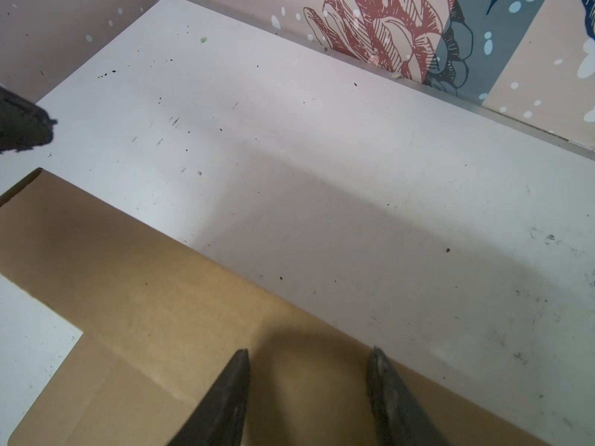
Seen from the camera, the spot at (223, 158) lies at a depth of 13.4 inches.
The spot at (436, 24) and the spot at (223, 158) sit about 12.7 inches from each other.
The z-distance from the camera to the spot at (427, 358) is 9.2 inches.
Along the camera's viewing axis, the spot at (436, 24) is 12.3 inches out.
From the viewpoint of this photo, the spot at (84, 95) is 16.3 inches away.
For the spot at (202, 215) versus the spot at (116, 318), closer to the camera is the spot at (116, 318).
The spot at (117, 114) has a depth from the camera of 15.4 inches.
